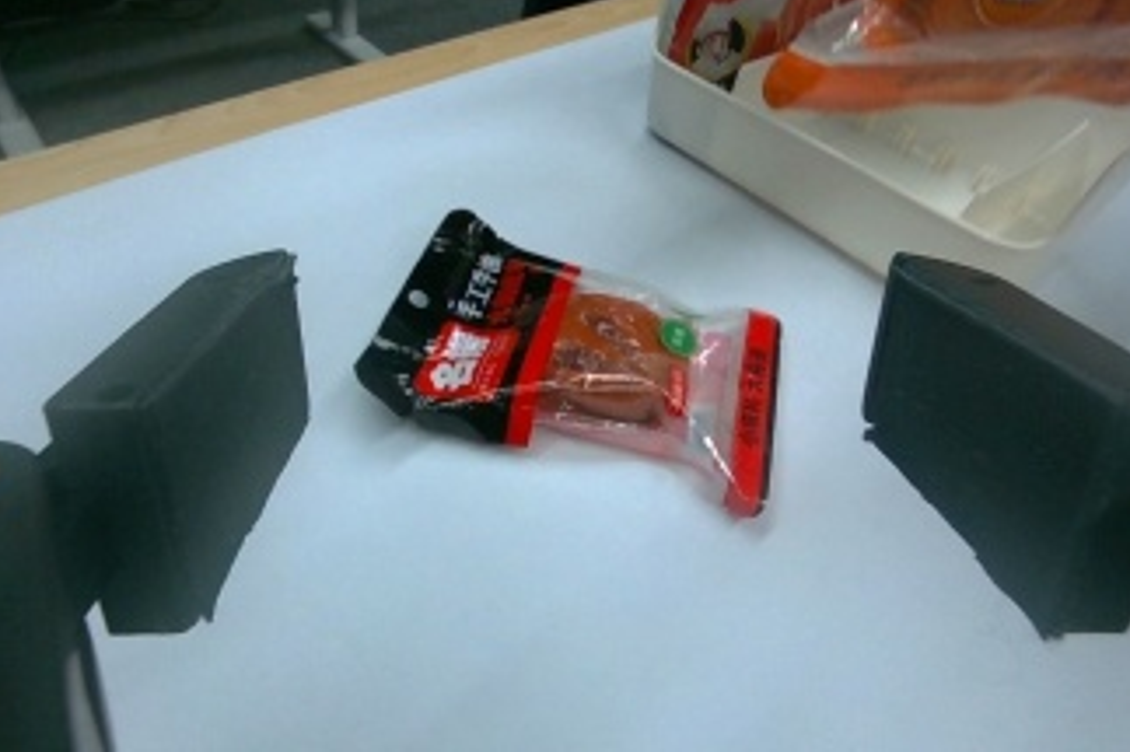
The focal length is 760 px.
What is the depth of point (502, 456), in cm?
27.5
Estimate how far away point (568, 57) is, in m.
0.511
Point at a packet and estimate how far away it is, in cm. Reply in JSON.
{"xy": [526, 341], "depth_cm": 29.2}
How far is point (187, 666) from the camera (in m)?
0.212
